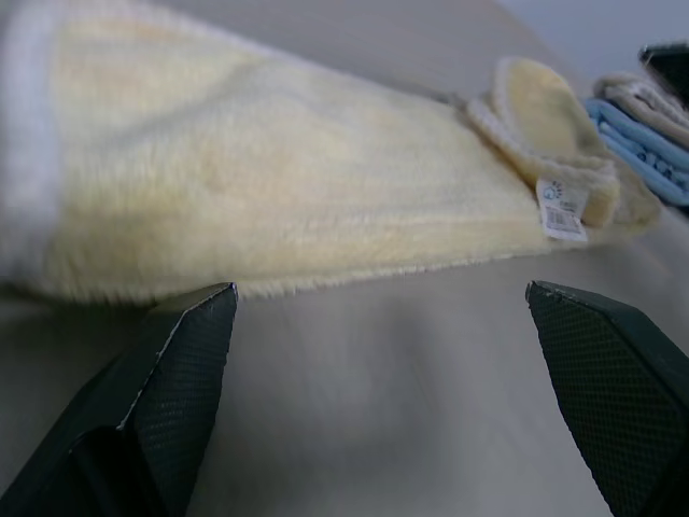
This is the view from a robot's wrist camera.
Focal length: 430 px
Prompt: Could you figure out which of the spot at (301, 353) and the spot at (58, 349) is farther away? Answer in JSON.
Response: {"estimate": "spot at (301, 353)"}

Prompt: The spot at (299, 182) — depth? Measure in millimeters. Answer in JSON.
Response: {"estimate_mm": 129}

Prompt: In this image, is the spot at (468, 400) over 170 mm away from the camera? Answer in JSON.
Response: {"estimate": false}

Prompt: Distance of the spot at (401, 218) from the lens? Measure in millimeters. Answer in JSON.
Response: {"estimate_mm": 148}

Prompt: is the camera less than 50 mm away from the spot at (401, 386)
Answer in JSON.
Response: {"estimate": false}

